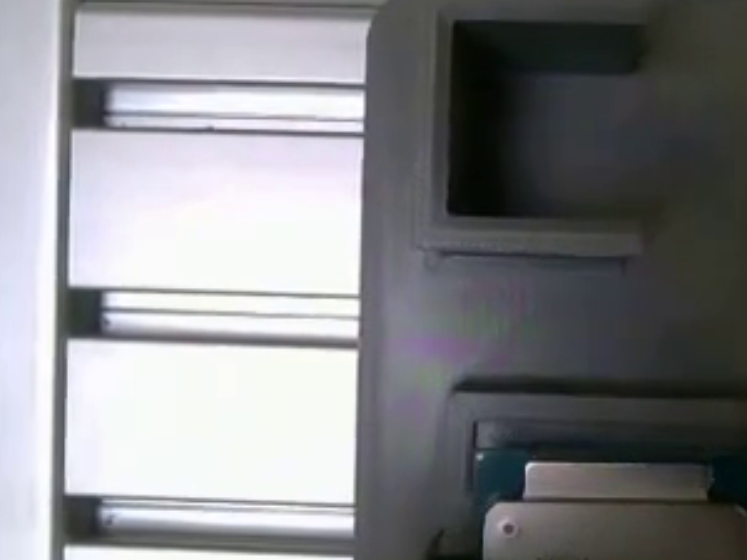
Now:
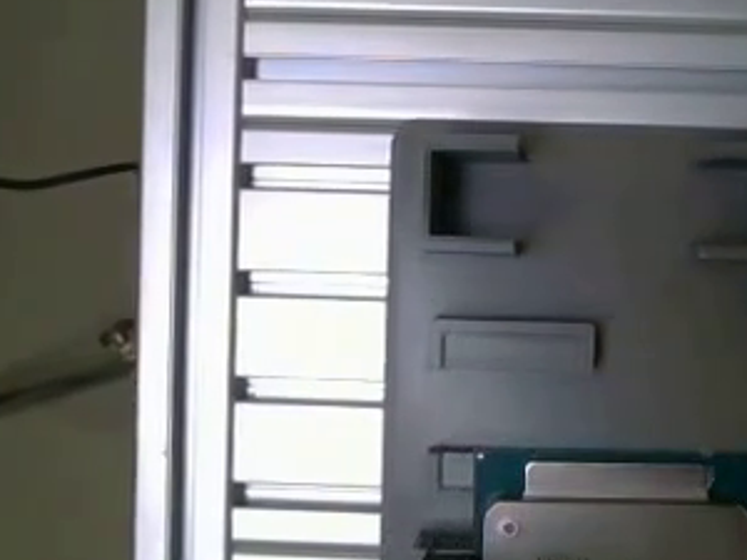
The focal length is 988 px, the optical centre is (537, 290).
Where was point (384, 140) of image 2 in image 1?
[354, 32]
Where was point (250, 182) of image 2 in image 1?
[97, 117]
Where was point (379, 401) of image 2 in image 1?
[349, 538]
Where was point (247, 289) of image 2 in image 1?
[94, 324]
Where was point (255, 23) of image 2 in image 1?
out of view
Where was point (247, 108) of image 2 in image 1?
out of view
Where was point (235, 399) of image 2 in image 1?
[74, 533]
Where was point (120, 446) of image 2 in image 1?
hidden
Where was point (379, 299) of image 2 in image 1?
[346, 343]
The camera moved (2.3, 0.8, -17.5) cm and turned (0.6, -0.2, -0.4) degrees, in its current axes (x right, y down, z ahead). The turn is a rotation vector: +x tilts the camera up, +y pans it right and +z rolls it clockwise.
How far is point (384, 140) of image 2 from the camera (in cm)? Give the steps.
Same point in image 1: (354, 32)
Lens distortion: small
With the camera's turn undone = (354, 32) rotated by (-0.6, 0.2, 0.4) degrees = (360, 42)
Parallax in y = 42 − 140 = -98 px
Pixels from centre = 42 − 290 = -248 px
Depth = (focal length × move down − pixels from centre × move ahead) / parallax = (988 × 0.8 − (-248) × (-17.5)) / (-98) = (790.4 − 4340) / (-98) = -3549.6 / (-98) = 36.2 cm
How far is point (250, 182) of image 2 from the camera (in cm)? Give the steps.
Same point in image 1: (97, 117)
Lens distortion: small
With the camera's turn undone = (97, 117) rotated by (-0.6, 0.2, 0.4) degrees = (103, 125)
Parallax in x = 103 − 250 = -147 px
Pixels from centre = 103 − 537 = -434 px
Depth = (focal length × move right − pixels from centre × move ahead) / parallax = (988 × 2.3 − (-434) × (-17.5)) / (-147) = (2272.4 − 7595) / (-147) = -5322.6 / (-147) = 36.2 cm
